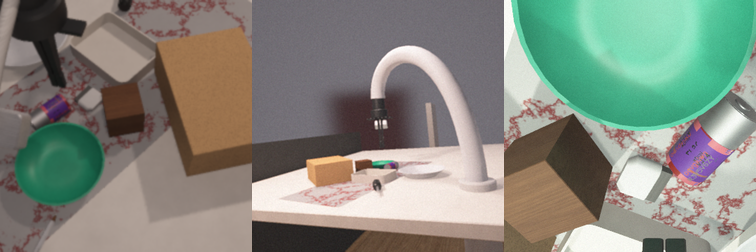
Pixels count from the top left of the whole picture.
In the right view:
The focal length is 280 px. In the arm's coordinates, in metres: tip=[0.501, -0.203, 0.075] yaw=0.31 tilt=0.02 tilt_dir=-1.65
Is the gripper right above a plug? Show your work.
Plug: at (643, 178)
Spot straight below the gripper: (666, 131)
Offset right in the picture: about -0.016 m
Offset up in the picture: about -0.035 m
Picture right, in the arm's axes = (cos(yaw), sin(yaw)) = (cos(0.31), sin(0.31)) = (0.952, 0.305)
Picture up, in the arm's axes = (-sin(yaw), cos(yaw)) = (-0.305, 0.952)
Move = offset right * picture right + offset up * picture up = -0.016 * (0.952, 0.305) + (-0.035) * (-0.305, 0.952) = (-0.005, -0.038) m
Goal = tip + move = (0.501, -0.203) + (-0.005, -0.038) = (0.496, -0.241) m
Length of the move = sqrt((-0.005)^2 + (-0.038)^2) = 0.038 m
Lined up (within 0.02 m)? 0.038 >= 0.02, so no
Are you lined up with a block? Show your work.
Block: at (548, 180)
Spot straight below the gripper: (666, 131)
Offset right in the picture: about -0.066 m
Offset up in the picture: about -0.001 m
Picture right, in the arm's axes = (cos(yaw), sin(yaw)) = (cos(0.31), sin(0.31)) = (0.952, 0.305)
Picture up, in the arm's axes = (-sin(yaw), cos(yaw)) = (-0.305, 0.952)
Move = offset right * picture right + offset up * picture up = -0.066 * (0.952, 0.305) + (-0.001) * (-0.305, 0.952) = (-0.063, -0.021) m
Goal = tip + move = (0.501, -0.203) + (-0.063, -0.021) = (0.438, -0.224) m
Length of the move = sqrt((-0.063)^2 + (-0.021)^2) = 0.066 m
Lined up (within 0.02 m)? 0.066 >= 0.02, so no
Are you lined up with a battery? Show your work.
Battery: at (712, 139)
Spot straight below the gripper: (666, 131)
Offset right in the picture: about 0.029 m
Offset up in the picture: about 0.014 m, after correcting for the viewing angle (in raw pixels, the point is below the landing spot)
Picture right, in the arm's axes = (cos(yaw), sin(yaw)) = (cos(0.31), sin(0.31)) = (0.952, 0.305)
Picture up, in the arm's axes = (-sin(yaw), cos(yaw)) = (-0.305, 0.952)
Move = offset right * picture right + offset up * picture up = 0.029 * (0.952, 0.305) + 0.014 * (-0.305, 0.952) = (0.023, 0.022) m
Goal = tip + move = (0.501, -0.203) + (0.023, 0.022) = (0.524, -0.181) m
Length of the move = sqrt(0.023^2 + 0.022^2) = 0.032 m
Lined up (within 0.02 m)? 0.032 >= 0.02, so no
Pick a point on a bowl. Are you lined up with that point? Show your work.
Bowl: at (637, 55)
Spot straight below the gripper: (666, 131)
Offset right in the picture: about -0.017 m
Offset up in the picture: about 0.057 m
Picture right, in the arm's axes = (cos(yaw), sin(yaw)) = (cos(0.31), sin(0.31)) = (0.952, 0.305)
Picture up, in the arm's axes = (-sin(yaw), cos(yaw)) = (-0.305, 0.952)
Move = offset right * picture right + offset up * picture up = -0.017 * (0.952, 0.305) + 0.057 * (-0.305, 0.952) = (-0.034, 0.049) m
Goal = tip + move = (0.501, -0.203) + (-0.034, 0.049) = (0.467, -0.154) m
Length of the move = sqrt((-0.034)^2 + 0.049^2) = 0.060 m
Lined up (within 0.02 m)? 0.060 >= 0.02, so no
